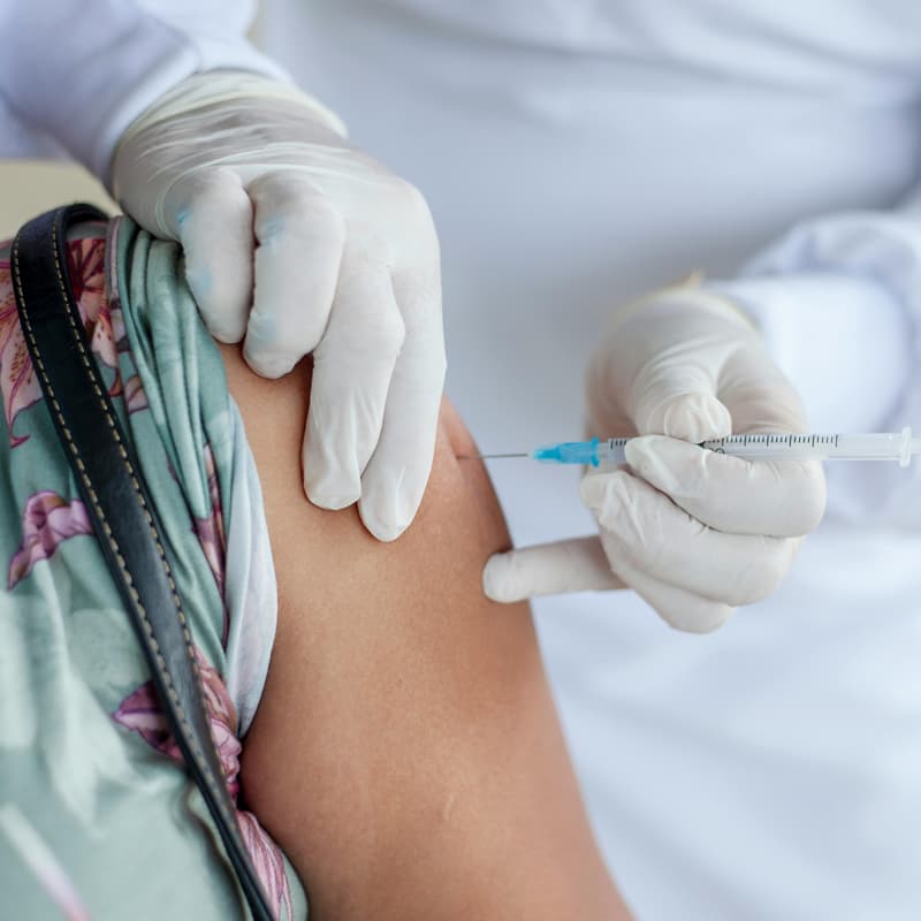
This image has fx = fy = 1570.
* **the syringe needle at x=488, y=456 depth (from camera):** 46.5cm.
